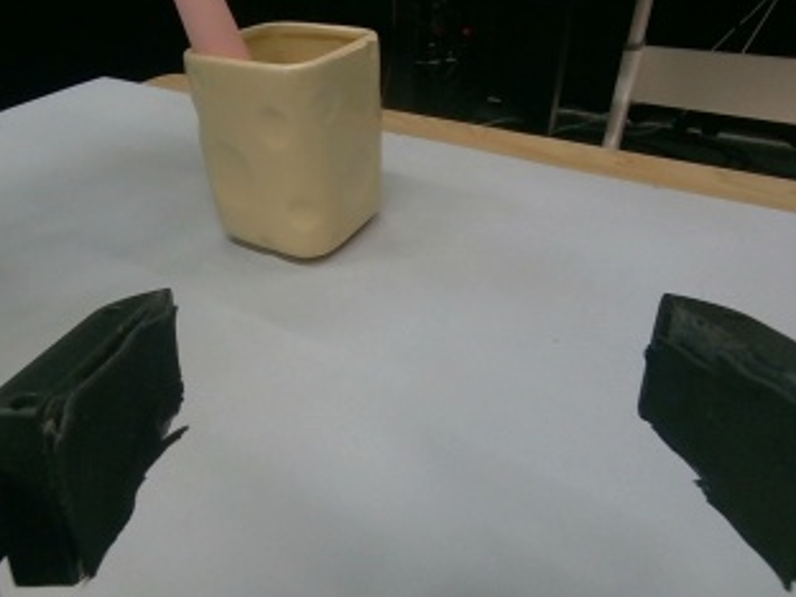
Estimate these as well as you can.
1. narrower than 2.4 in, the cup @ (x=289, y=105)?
no
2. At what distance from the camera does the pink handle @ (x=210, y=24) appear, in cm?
approximately 27.1 cm
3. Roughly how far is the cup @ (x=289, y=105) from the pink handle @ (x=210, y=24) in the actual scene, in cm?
approximately 6.1 cm
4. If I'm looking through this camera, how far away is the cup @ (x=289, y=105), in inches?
approximately 10.2 in
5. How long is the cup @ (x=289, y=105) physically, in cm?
approximately 13.8 cm
